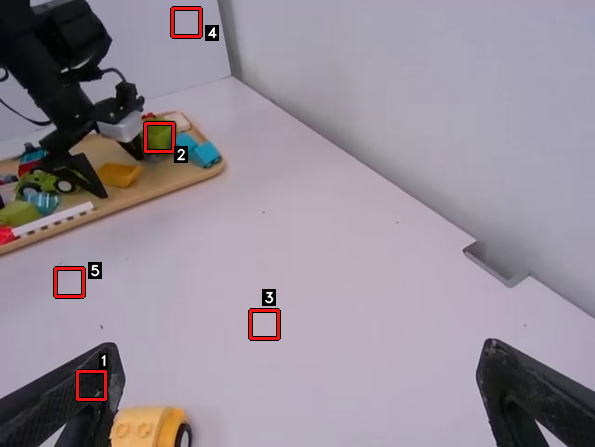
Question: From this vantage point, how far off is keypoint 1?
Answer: 81mm

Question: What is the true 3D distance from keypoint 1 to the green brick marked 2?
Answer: 561mm

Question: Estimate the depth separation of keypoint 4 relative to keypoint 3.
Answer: 425mm

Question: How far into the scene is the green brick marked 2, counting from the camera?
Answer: 582mm

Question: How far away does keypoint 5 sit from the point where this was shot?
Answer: 415mm

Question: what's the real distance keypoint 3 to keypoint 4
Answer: 717mm

